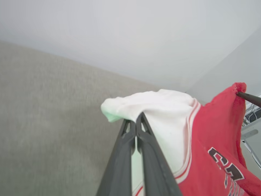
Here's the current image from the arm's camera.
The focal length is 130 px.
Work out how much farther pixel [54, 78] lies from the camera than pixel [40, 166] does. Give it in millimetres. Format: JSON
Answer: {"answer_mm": 82}
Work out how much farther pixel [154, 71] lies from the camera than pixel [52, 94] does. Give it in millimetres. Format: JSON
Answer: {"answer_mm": 377}
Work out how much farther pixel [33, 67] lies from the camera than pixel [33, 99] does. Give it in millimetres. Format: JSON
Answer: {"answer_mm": 34}
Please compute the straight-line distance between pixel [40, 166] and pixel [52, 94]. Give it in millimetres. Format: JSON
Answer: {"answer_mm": 103}
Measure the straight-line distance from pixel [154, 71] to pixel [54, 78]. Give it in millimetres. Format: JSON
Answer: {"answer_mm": 434}
